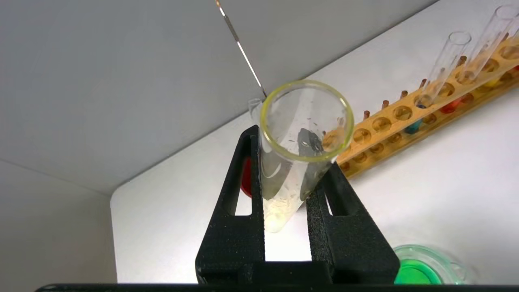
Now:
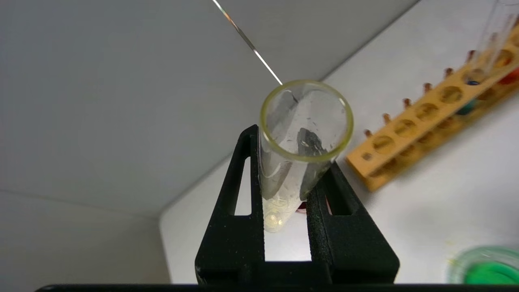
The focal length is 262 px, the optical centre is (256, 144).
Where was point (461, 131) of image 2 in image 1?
[406, 147]
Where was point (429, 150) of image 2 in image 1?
[378, 160]
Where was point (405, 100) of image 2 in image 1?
[366, 112]
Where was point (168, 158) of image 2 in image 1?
[132, 133]
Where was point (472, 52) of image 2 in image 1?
[424, 80]
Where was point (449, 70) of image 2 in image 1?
[405, 92]
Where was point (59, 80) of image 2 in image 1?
[26, 29]
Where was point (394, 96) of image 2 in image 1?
[356, 108]
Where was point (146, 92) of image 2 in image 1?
[122, 61]
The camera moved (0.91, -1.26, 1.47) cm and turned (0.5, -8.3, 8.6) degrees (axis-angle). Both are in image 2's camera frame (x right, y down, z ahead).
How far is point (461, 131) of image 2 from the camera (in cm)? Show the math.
In image 1: (406, 147)
Lens distortion: small
With the camera's turn undone = (406, 147) rotated by (-0.5, 8.3, -8.6) degrees = (460, 122)
Parallax in y = 122 - 131 = -9 px, too small to triangulate
Depth by eye ≈ 34.7 cm
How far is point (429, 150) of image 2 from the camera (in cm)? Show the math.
In image 1: (378, 160)
Lens distortion: small
With the camera's turn undone = (378, 160) rotated by (-0.5, 8.3, -8.6) degrees = (429, 141)
Parallax in y = 141 - 150 = -9 px, too small to triangulate
Depth by eye ≈ 34.8 cm
